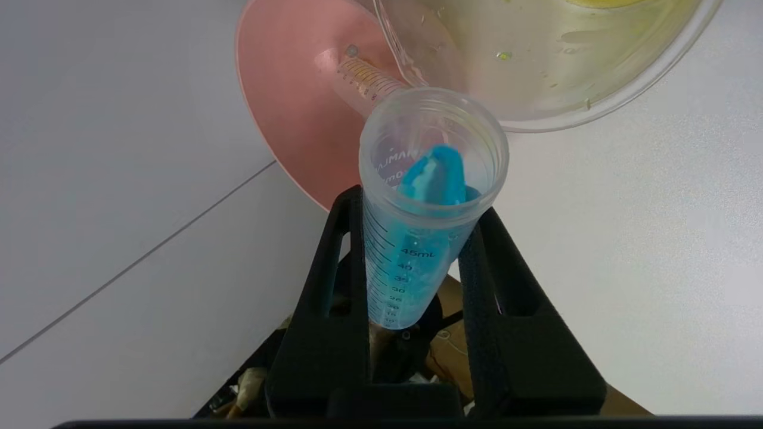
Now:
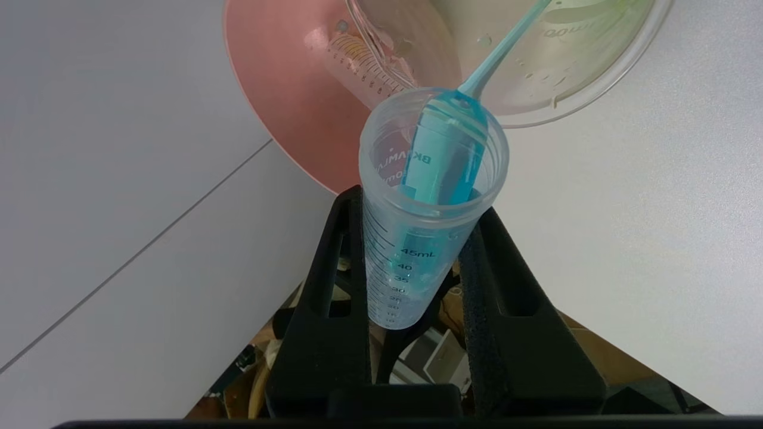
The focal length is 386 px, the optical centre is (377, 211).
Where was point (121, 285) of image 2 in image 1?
[104, 302]
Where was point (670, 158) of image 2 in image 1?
[680, 191]
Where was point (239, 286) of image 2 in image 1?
[227, 312]
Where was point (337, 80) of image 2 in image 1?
[344, 102]
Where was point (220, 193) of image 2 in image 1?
[216, 213]
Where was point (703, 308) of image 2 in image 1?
[714, 351]
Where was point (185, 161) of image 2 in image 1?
[183, 177]
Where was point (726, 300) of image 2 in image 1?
[739, 343]
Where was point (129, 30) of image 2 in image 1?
[140, 41]
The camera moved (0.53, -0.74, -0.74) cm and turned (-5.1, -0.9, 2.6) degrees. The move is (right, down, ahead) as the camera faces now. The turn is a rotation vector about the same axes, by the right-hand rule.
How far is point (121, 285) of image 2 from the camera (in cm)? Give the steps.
Same point in image 1: (104, 302)
Lens distortion: small
Corrected for the turn = (104, 302) rotated by (5.1, 0.9, -2.6) degrees = (121, 277)
Parallax in y = 277 − 285 = -8 px, too small to triangulate
Estimated depth ≈ 35.1 cm
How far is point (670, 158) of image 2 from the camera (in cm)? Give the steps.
Same point in image 1: (680, 191)
Lens distortion: small
Corrected for the turn = (680, 191) rotated by (5.1, 0.9, -2.6) degrees = (691, 142)
Parallax in x = 691 − 670 = 21 px
Pixels from centre = 691 − 377 = 314 px
Depth = (focal length × move right − pixels from centre × move ahead) ÷ parallax = (386 × 0.53 − 314 × (-0.74)) ÷ 21 = (204.58 − (-232.36)) ÷ 21 = 436.94 ÷ 21 = 20.8 cm
